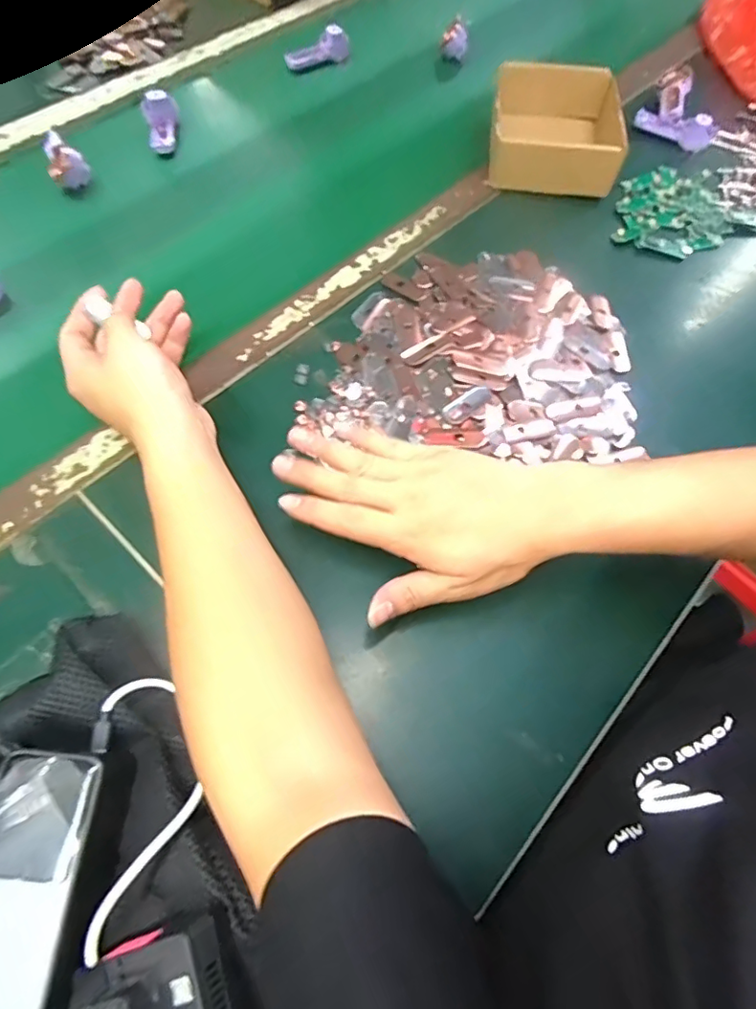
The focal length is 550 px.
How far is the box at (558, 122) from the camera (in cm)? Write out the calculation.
Opposite edges: (490, 130), (627, 130)
Real size ≈ 15.9 cm
Size in the image = 627 - 490 = 137 px
Distance from the camera = focal length · real size / size in the image = 550 · 15.9 / 137 = 63.8 cm
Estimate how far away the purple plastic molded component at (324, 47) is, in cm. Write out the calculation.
Opposite edges: (290, 71), (346, 33)
Real size ≈ 9.2 cm
Size in the image = √((346 - 290)² + (71 - 33)²) = 68 px
Distance from the camera = focal length · real size / size in the image = 550 · 9.2 / 68 = 74.4 cm
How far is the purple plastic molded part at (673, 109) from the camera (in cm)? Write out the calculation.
Opposite edges: (638, 109), (711, 143)
Real size ≈ 10.0 cm
Size in the image = √((711 - 638)² + (143 - 109)²) = 81 px
Distance from the camera = focal length · real size / size in the image = 550 · 10.0 / 81 = 67.9 cm
